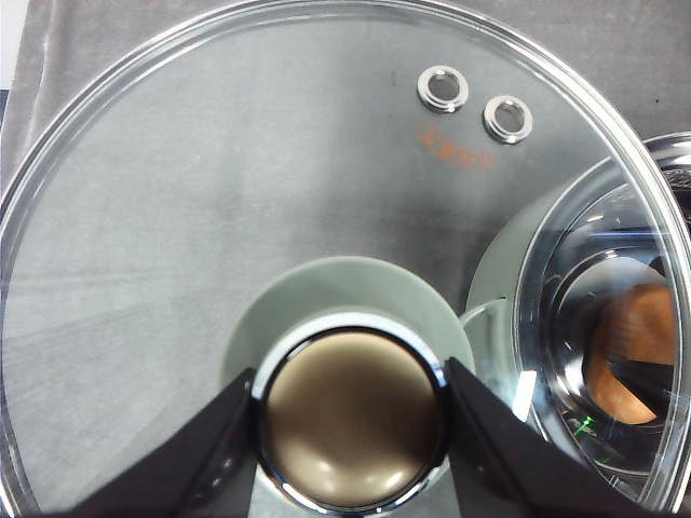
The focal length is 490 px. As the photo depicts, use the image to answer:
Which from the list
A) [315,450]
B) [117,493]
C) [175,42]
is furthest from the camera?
[175,42]

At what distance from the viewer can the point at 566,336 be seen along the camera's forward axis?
1.223 ft

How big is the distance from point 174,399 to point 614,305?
0.353 meters

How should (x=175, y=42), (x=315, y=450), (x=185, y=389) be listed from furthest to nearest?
(x=185, y=389), (x=175, y=42), (x=315, y=450)

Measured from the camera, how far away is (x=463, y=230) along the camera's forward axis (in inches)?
16.90

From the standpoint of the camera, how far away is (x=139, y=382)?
411 mm

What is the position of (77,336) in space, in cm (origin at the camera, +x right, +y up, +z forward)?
(-24.0, -6.6, 41.9)

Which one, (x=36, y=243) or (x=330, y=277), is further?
(x=36, y=243)

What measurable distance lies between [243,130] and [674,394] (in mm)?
391

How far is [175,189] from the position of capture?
444mm

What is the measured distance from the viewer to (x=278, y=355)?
106mm

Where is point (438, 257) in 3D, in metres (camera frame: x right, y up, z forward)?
(0.069, 0.001, 0.426)

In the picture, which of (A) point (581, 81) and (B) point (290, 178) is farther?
(B) point (290, 178)

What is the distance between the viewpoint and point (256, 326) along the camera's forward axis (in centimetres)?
12.4

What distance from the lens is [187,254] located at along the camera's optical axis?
432mm

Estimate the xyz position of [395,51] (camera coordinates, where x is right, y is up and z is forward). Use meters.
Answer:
(0.034, 0.195, 0.464)

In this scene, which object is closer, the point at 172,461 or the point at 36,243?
the point at 172,461

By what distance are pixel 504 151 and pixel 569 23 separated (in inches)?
5.69

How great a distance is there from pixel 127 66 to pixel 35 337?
0.361 metres

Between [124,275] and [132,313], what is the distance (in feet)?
0.112

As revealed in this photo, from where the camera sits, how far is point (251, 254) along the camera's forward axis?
43.1 cm

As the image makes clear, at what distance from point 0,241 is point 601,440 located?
34.8 cm

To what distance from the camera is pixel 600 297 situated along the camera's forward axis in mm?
373
